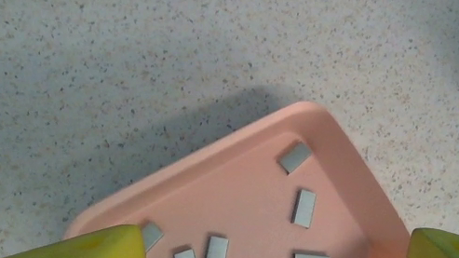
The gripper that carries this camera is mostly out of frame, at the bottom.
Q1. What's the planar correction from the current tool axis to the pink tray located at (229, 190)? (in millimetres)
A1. Left 32 millimetres, down 90 millimetres.

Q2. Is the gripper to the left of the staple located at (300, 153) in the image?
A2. Yes.

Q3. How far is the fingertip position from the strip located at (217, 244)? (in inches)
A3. About 6.1 inches.

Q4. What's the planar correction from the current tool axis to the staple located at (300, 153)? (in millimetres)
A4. Right 19 millimetres, down 79 millimetres.

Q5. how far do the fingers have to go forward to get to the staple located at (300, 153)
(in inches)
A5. About 6.5 inches.

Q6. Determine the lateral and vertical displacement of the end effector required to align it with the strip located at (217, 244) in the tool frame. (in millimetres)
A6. Left 37 millimetres, down 109 millimetres.

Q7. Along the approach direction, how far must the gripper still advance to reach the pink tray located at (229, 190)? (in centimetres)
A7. About 13.3 centimetres.

